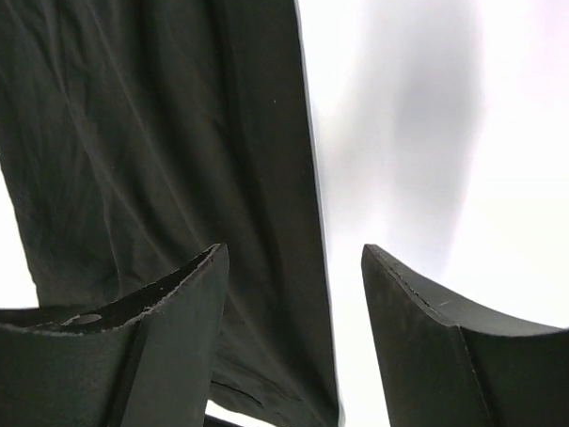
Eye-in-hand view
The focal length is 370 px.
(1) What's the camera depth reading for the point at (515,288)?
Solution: Relative to the camera, the point at (515,288) sits at a depth of 0.171 m.
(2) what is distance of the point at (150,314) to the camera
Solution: The point at (150,314) lies at roughly 0.073 m from the camera.
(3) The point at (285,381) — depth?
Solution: The camera sees the point at (285,381) at a depth of 0.252 m.
